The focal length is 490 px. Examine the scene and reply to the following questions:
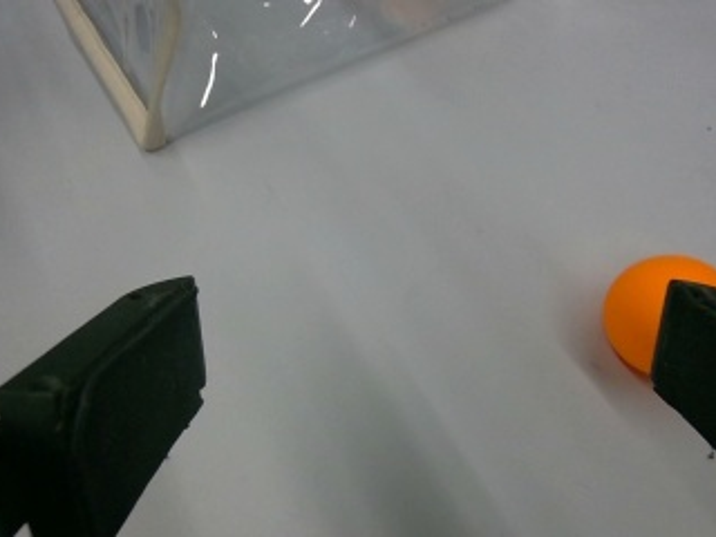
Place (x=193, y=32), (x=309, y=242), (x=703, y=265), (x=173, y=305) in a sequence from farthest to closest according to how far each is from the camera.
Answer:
1. (x=193, y=32)
2. (x=309, y=242)
3. (x=703, y=265)
4. (x=173, y=305)

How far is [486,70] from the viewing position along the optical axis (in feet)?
0.791

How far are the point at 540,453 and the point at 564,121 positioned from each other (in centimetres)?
14.9

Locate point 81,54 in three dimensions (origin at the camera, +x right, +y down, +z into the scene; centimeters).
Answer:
(-14.7, -11.4, 26.7)

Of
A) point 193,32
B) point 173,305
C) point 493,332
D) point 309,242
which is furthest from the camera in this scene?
point 193,32

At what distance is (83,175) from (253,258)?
0.094 m

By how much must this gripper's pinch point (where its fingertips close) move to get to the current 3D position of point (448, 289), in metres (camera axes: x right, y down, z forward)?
(0.019, 0.000, 0.070)

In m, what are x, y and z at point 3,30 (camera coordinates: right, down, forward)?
(-0.198, -0.133, 0.282)

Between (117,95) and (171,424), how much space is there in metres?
0.216

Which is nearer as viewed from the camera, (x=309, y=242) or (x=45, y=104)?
(x=309, y=242)

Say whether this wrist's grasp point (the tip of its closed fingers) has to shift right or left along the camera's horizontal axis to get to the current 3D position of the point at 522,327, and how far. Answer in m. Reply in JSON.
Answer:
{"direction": "right", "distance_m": 0.044}

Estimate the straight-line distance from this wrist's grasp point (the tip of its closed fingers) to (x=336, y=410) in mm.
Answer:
68

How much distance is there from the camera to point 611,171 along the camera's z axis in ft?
0.668

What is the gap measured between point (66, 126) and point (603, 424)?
0.868 ft

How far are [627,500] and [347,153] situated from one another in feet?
0.552

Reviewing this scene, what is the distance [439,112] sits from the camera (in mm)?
228

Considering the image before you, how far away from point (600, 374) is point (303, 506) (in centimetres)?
10.7

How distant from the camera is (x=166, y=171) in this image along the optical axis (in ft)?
0.725

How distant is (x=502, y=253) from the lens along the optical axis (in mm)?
188

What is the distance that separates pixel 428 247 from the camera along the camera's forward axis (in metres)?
0.192

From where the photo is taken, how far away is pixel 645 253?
0.183 m

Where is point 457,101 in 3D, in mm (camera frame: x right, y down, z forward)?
(48, -80, 231)

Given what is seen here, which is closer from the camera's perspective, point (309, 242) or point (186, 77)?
point (309, 242)

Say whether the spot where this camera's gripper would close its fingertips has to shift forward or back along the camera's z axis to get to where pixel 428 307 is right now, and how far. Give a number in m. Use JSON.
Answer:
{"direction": "forward", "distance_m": 0.067}

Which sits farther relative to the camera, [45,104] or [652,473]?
[45,104]

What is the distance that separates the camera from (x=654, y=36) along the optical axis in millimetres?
246

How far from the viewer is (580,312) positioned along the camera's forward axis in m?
0.173
